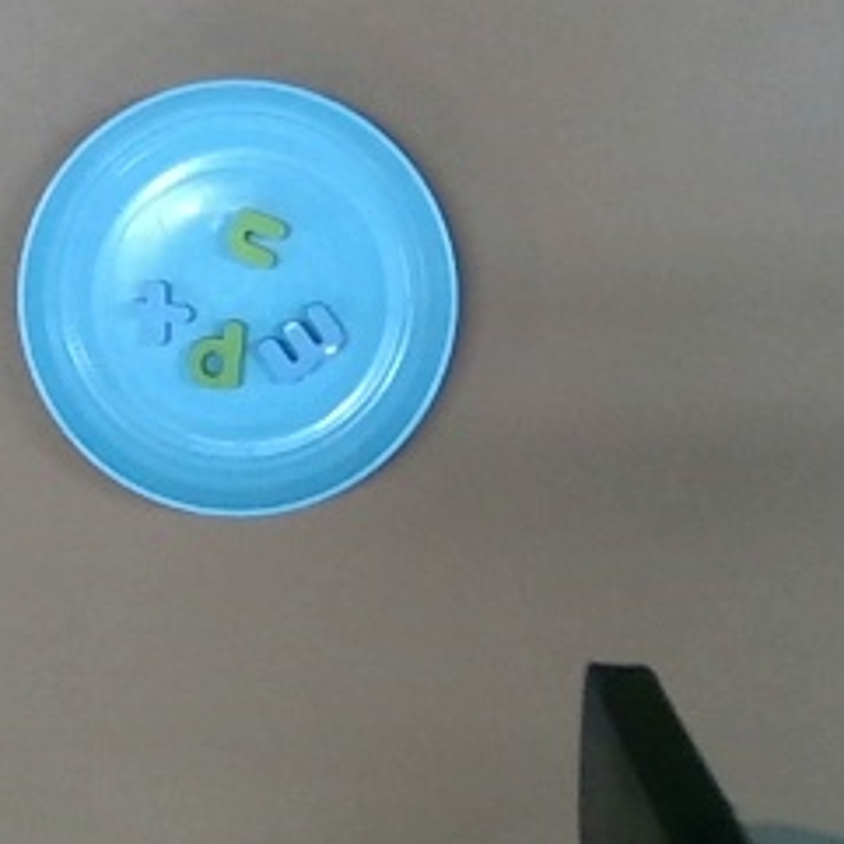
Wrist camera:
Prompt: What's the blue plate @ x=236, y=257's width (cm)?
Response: 20.0 centimetres.

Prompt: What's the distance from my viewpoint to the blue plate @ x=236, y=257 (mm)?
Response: 637 millimetres.

